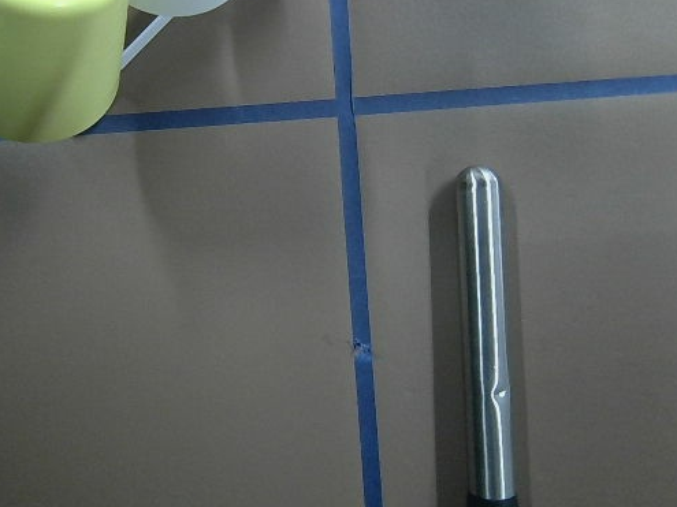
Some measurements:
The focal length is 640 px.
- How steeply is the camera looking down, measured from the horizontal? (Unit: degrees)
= 82
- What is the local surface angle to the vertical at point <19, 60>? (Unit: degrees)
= 27
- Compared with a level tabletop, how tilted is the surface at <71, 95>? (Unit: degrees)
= 74
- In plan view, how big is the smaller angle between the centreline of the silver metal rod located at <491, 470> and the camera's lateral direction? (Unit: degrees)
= 87
